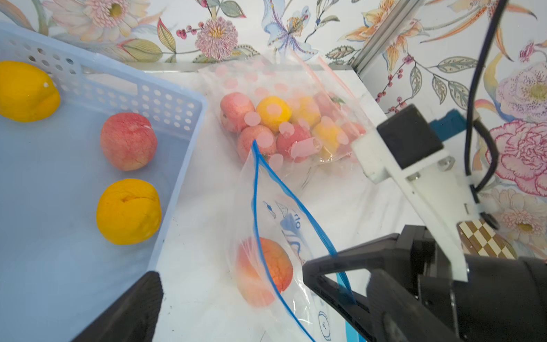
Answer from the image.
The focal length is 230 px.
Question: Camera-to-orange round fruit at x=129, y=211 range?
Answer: 23.6 cm

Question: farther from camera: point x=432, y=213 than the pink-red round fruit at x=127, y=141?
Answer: no

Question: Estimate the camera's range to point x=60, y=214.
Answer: 25.5 cm

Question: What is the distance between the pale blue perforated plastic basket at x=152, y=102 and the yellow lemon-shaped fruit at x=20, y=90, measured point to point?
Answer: 13.1 cm

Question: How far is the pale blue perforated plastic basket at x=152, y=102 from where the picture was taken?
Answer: 30.9 cm

